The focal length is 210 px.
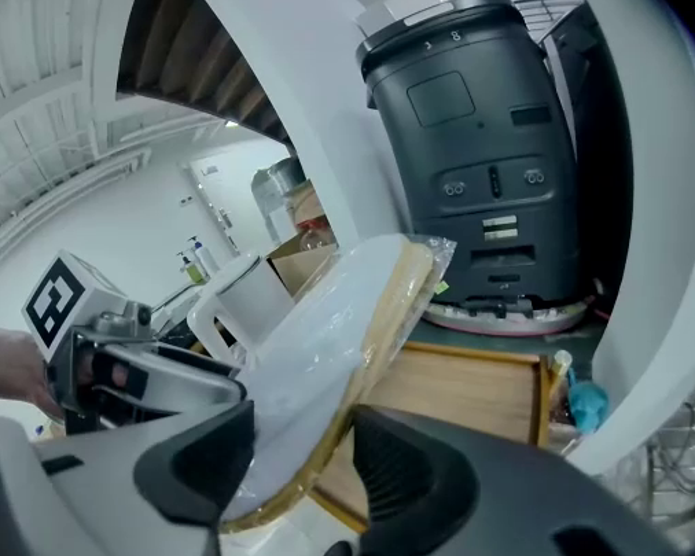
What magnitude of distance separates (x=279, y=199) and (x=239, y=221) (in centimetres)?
152.0

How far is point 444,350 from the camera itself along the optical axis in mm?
319

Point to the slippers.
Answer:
[338,320]

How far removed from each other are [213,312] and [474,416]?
1.310 ft

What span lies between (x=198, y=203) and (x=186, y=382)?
3.088 metres

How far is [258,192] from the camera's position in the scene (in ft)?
5.509

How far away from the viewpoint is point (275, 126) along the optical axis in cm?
190.6

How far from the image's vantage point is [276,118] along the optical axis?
71.63 inches

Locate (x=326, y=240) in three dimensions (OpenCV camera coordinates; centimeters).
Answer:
(-12.3, -22.2, 123.3)

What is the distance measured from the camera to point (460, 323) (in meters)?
0.719

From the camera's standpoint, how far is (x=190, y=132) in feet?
6.774

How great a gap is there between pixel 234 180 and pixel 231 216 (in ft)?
1.919

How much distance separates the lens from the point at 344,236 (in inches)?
27.86

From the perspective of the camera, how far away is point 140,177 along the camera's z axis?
1720mm

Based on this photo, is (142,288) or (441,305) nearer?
(441,305)

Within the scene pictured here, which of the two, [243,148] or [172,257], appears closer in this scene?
[172,257]

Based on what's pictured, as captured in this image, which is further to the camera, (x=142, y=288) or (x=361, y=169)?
(x=142, y=288)

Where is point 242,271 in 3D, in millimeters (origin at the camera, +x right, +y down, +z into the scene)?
(-160, -14, 293)
